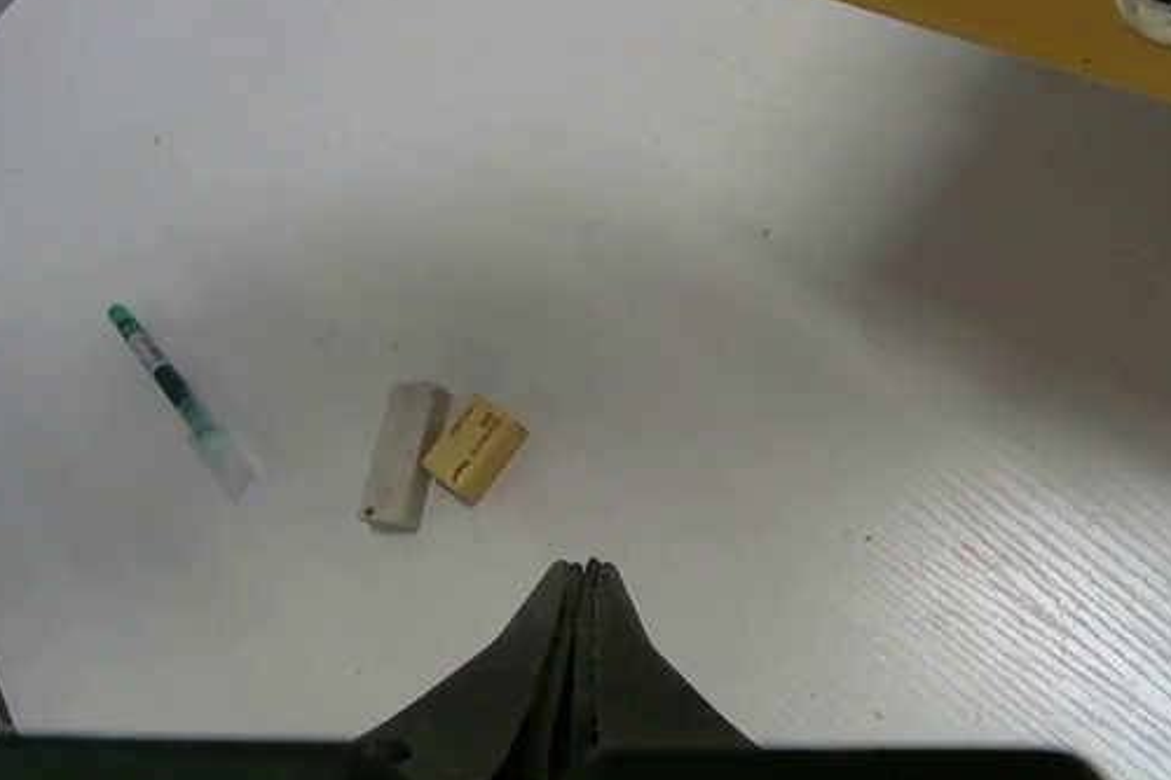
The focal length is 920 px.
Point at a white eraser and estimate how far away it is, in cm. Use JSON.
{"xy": [418, 408], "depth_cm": 33.4}
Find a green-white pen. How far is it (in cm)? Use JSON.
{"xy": [214, 446], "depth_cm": 38.3}
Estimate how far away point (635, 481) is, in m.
0.301
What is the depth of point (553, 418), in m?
0.322
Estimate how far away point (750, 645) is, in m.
0.268
